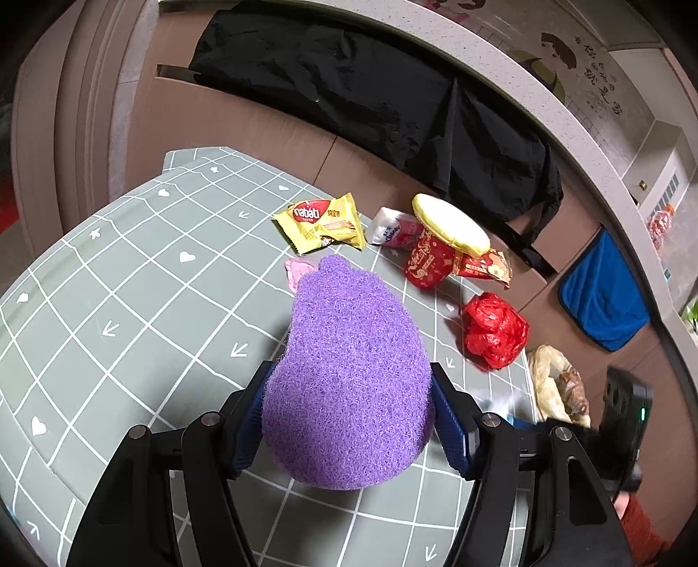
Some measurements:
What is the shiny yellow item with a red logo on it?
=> a Nabati snack packet
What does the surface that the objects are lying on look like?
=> It is a grey-green table covering with a white grid, hearts and arrows.
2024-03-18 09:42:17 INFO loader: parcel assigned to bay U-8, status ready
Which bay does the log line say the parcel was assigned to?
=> bay U-8
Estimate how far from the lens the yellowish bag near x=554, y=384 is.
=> 13.2 inches
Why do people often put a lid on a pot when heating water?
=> The lid keeps heat in, so the water boils sooner.
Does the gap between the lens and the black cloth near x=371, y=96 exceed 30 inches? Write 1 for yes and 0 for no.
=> 0
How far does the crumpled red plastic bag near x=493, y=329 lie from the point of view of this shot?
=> 10.6 inches
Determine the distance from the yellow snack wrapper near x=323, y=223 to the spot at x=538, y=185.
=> 12.4 inches
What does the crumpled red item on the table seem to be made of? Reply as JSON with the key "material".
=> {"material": "plastic"}
